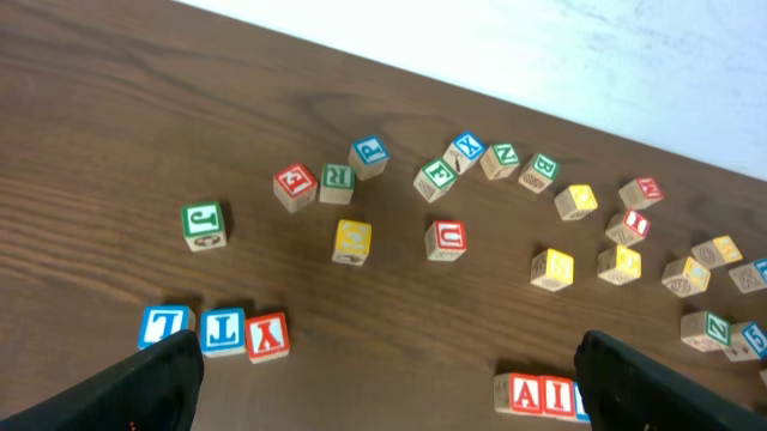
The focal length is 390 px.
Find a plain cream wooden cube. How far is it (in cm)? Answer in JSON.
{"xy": [704, 331], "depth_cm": 40.0}
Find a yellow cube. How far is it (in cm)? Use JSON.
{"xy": [355, 231], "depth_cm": 35.3}
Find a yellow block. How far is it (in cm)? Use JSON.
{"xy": [560, 262], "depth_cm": 39.2}
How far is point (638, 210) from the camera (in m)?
0.50
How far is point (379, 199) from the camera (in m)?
0.41
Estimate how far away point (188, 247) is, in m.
0.34
